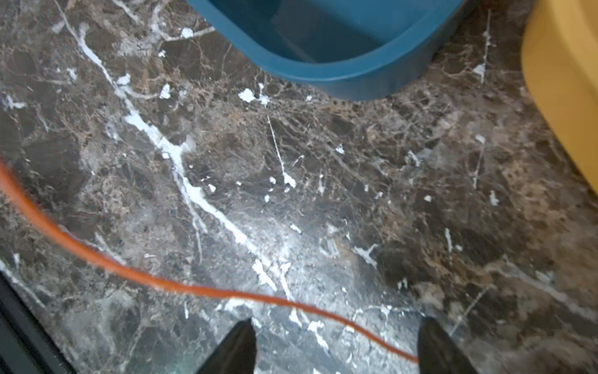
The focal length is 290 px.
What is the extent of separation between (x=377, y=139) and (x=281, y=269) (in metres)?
0.09

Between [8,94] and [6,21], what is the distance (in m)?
0.06

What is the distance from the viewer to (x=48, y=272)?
245 millimetres

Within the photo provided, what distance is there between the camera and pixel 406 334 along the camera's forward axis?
140 mm

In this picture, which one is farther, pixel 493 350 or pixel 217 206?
pixel 217 206

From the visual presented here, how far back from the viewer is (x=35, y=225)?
0.25 metres

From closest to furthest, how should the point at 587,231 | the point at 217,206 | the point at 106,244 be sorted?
the point at 587,231 → the point at 217,206 → the point at 106,244

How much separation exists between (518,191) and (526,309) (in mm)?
49

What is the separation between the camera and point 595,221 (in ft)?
0.36

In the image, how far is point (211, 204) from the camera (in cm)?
18.8

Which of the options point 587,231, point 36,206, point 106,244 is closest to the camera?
point 587,231

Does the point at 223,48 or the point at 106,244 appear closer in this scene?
the point at 223,48

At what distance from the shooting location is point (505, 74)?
0.400 feet

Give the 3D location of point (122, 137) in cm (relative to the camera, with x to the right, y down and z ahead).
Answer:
(-12.1, -3.3, 21.8)

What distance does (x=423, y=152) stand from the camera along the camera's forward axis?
0.14 m

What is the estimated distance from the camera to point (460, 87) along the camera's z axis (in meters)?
0.13

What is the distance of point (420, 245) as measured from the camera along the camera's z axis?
138 mm

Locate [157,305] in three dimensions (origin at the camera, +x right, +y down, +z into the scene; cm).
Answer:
(-8.8, 7.0, 20.3)

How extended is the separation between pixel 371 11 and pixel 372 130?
2.32 inches

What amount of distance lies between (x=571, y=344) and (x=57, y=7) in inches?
15.24

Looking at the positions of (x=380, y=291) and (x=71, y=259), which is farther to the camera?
(x=71, y=259)

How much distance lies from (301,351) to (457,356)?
107 mm

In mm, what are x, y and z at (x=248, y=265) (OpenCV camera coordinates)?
(-27, 42, 176)
